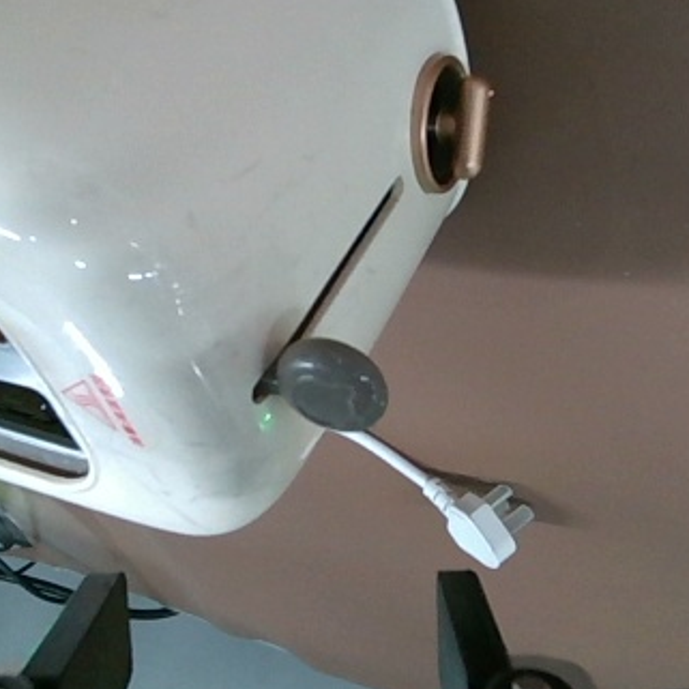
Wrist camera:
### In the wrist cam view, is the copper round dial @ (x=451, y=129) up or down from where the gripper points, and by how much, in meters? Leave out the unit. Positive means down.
-0.093

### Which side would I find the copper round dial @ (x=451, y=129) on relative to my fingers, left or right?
right

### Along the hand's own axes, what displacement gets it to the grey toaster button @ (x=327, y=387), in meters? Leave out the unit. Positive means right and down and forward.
[+0.007, -0.034, +0.020]

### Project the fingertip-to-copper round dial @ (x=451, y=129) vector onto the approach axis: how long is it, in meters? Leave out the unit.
0.095

